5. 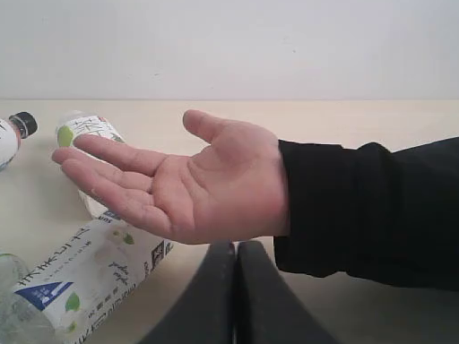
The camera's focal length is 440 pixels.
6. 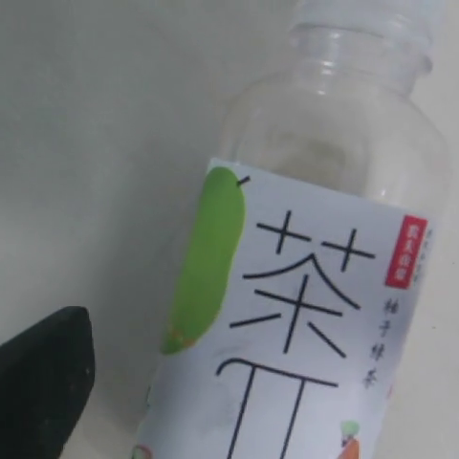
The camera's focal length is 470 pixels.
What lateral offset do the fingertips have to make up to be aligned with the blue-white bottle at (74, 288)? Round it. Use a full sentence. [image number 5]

The TCP must translate sideways to align with the blue-white bottle at (74, 288), by 10 centimeters to the left.

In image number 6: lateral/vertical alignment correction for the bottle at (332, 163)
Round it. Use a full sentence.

To aim the arm at the bottle at (332, 163), jog it 1 centimeter to the right and 4 centimeters up.

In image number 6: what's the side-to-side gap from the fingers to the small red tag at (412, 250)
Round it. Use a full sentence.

Laterally, the small red tag at (412, 250) lies away from the gripper tips by 3 centimeters to the right.

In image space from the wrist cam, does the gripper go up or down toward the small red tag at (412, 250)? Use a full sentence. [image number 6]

To be aimed dead at the small red tag at (412, 250), I should move in my camera view up.

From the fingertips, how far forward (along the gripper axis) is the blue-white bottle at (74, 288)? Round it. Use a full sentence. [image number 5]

Along where the gripper points, the separation between its tips and the blue-white bottle at (74, 288) is 15 centimeters.

